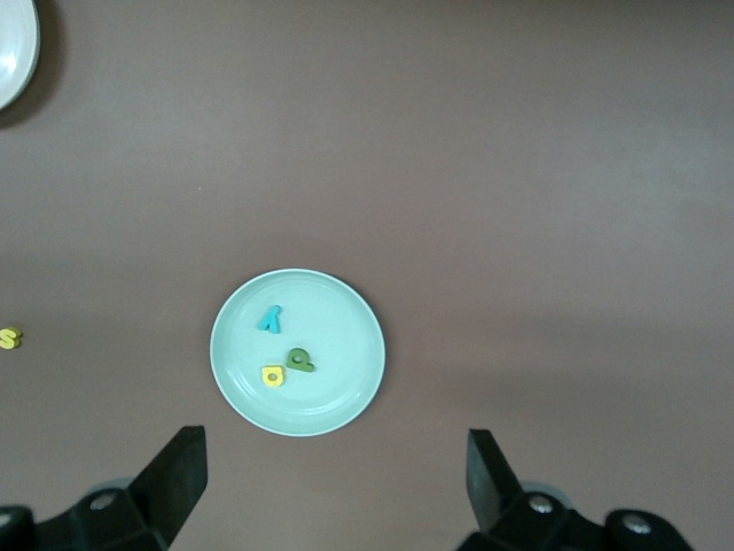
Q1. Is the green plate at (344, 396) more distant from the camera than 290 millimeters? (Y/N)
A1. Y.

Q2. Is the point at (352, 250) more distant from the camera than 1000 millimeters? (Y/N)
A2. N.

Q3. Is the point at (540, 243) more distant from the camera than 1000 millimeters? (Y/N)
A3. N.

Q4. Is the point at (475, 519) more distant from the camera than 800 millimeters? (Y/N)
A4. N.

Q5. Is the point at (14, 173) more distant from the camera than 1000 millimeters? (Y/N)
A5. N.

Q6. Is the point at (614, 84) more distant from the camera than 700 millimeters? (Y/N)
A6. N.

